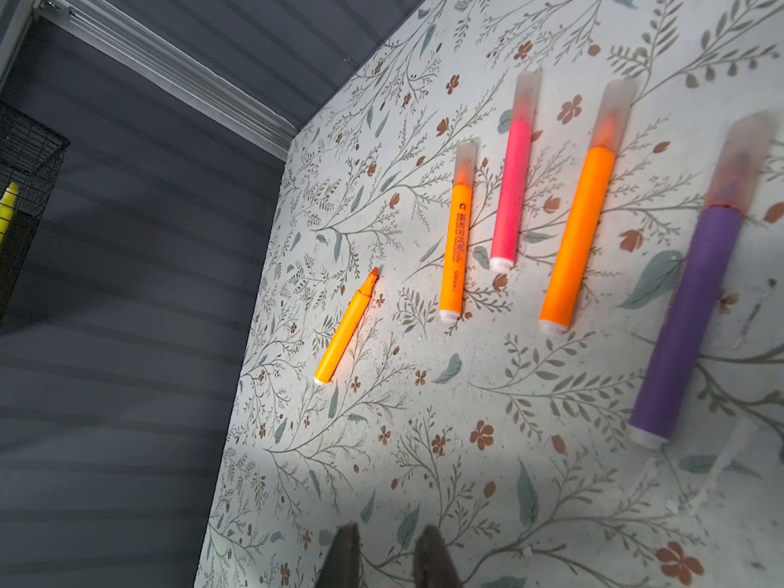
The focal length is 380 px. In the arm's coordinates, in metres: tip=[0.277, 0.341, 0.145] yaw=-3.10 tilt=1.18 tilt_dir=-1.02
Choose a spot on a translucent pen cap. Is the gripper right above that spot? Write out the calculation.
Translucent pen cap: pixel (748, 153)
Going straight down, the gripper lands at: (608, 543)
Offset right in the image: about 0.097 m
Offset up in the image: about 0.135 m
Image right, in the arm's axes = (cos(yaw), sin(yaw)) = (cos(-3.10), sin(-3.10)) = (-0.999, -0.042)
Image up, in the arm's axes = (-sin(yaw), cos(yaw)) = (0.042, -0.999)
Move = offset right * image right + offset up * image up = 0.097 * (-0.999, -0.042) + 0.135 * (0.042, -0.999) = (-0.091, -0.139) m
Target = tip + move = (0.277, 0.341) + (-0.091, -0.139) = (0.186, 0.202) m
Distance to move = sqrt((-0.091)^2 + (-0.139)^2) = 0.166 m
Lined up (within 0.02 m)? 0.166 >= 0.02, so no
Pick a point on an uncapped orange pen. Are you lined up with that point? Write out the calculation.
Uncapped orange pen: pixel (345, 335)
Going straight down, the gripper lands at: (608, 543)
Offset right in the image: about -0.194 m
Offset up in the image: about 0.167 m
Image right, in the arm's axes = (cos(yaw), sin(yaw)) = (cos(-3.10), sin(-3.10)) = (-0.999, -0.042)
Image up, in the arm's axes = (-sin(yaw), cos(yaw)) = (0.042, -0.999)
Move = offset right * image right + offset up * image up = -0.194 * (-0.999, -0.042) + 0.167 * (0.042, -0.999) = (0.201, -0.159) m
Target = tip + move = (0.277, 0.341) + (0.201, -0.159) = (0.478, 0.182) m
Distance to move = sqrt(0.201^2 + (-0.159)^2) = 0.256 m
Lined up (within 0.02 m)? 0.256 >= 0.02, so no
